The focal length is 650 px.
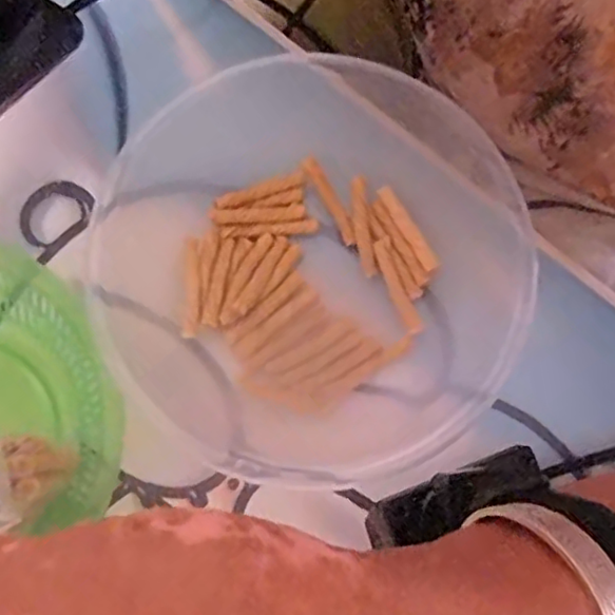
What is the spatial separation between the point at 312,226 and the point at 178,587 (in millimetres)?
198

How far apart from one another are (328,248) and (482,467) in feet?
0.39

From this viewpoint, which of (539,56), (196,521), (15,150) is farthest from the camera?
(15,150)

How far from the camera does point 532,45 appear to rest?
0.28 meters

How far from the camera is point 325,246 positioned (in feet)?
1.00

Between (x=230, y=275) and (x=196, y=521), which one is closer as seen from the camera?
(x=196, y=521)

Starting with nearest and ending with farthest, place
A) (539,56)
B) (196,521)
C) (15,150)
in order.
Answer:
(196,521), (539,56), (15,150)

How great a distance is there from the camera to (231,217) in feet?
0.97

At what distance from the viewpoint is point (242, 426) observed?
0.961 feet

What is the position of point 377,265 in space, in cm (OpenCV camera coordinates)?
(3.2, -1.9, 30.1)

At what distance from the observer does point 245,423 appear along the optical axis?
0.29m

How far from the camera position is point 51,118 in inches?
12.68

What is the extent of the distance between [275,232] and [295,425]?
0.294ft

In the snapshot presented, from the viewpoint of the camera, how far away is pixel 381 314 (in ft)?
0.97

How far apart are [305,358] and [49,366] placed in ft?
0.38

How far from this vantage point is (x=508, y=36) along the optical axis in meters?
0.28

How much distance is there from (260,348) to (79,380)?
0.261ft

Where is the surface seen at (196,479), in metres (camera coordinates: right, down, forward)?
(-0.050, 0.077, 0.288)

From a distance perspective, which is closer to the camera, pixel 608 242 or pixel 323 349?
pixel 323 349

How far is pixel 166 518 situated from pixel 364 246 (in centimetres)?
18.3

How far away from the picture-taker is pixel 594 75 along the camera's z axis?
24.6 cm

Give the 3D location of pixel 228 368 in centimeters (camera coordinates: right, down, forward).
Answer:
(-3.6, 2.8, 28.9)

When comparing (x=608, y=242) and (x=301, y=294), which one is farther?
(x=608, y=242)
